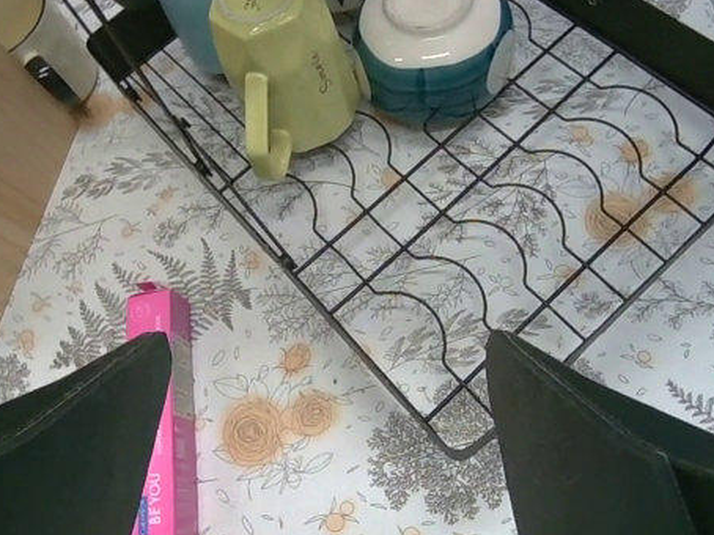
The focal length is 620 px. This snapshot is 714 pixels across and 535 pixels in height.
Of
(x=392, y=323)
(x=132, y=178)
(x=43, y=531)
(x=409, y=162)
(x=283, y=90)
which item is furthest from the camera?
(x=132, y=178)

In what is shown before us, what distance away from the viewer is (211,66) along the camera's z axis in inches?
18.48

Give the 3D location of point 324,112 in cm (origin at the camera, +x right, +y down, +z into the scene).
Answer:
(-2.2, -10.4, 41.5)

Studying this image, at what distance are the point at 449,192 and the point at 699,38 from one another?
176 millimetres

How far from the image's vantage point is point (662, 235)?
40.1 centimetres

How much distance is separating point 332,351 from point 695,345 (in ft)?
0.74

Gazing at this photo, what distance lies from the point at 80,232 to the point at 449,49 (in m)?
0.31

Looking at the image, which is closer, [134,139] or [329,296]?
[329,296]

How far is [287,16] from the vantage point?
35.0cm

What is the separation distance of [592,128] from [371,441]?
25.6 centimetres

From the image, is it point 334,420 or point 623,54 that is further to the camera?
point 623,54

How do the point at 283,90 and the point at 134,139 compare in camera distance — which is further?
the point at 134,139

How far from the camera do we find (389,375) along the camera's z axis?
1.321ft

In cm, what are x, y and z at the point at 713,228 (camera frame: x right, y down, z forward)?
(23.0, -2.5, 40.5)

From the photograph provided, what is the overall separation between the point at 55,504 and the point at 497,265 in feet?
1.18

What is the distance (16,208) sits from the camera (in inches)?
18.22

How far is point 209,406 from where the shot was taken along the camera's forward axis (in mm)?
413

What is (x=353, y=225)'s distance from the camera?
420 mm

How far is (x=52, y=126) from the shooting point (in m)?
0.49

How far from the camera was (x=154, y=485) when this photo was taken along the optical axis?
362mm

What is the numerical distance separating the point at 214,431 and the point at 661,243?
0.31m

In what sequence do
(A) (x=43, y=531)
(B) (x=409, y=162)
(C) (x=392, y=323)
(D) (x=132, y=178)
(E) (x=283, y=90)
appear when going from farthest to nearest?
(D) (x=132, y=178)
(B) (x=409, y=162)
(C) (x=392, y=323)
(E) (x=283, y=90)
(A) (x=43, y=531)

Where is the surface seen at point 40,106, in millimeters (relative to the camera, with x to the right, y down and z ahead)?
(-249, -127, 472)
